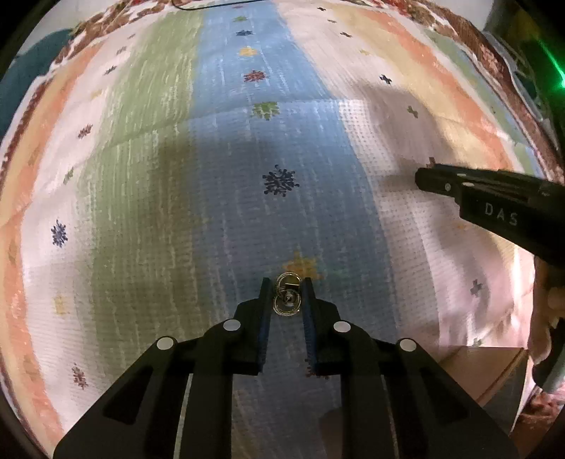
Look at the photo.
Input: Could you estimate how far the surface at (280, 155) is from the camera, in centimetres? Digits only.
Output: 14
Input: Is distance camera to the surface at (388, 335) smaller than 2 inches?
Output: no
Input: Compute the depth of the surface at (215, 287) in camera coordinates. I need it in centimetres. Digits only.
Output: 11
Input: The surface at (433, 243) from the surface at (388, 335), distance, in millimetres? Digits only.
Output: 73
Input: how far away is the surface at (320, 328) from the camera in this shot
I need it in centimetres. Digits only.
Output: 7
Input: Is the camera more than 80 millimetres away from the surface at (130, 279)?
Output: yes
